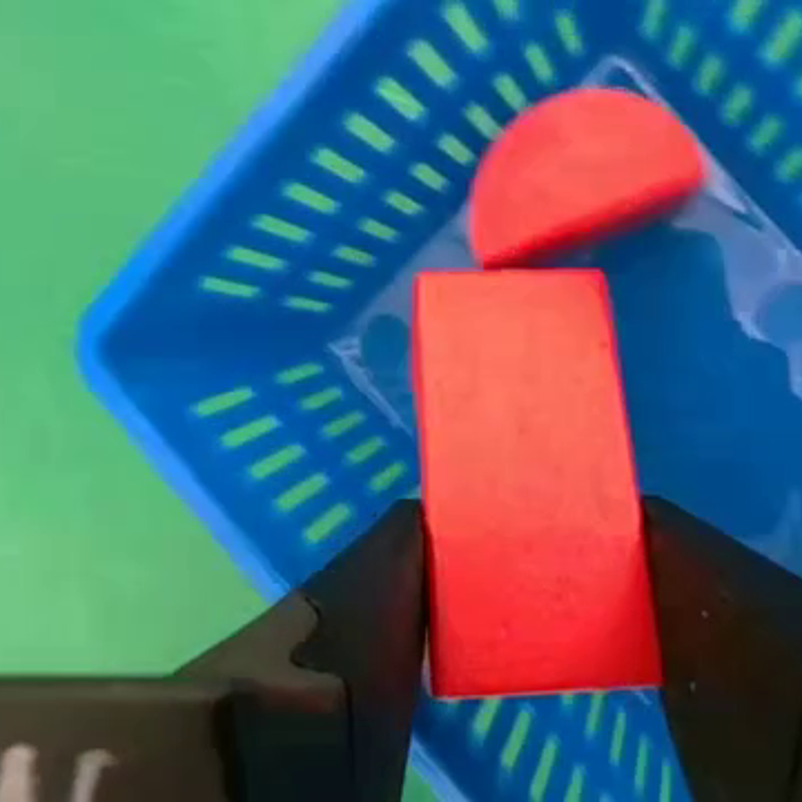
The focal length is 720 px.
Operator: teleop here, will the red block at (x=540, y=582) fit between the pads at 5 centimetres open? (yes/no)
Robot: yes
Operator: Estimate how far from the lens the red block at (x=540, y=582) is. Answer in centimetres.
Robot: That's 9.5 centimetres.
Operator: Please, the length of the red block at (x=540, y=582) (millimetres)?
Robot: It's about 60 millimetres long.
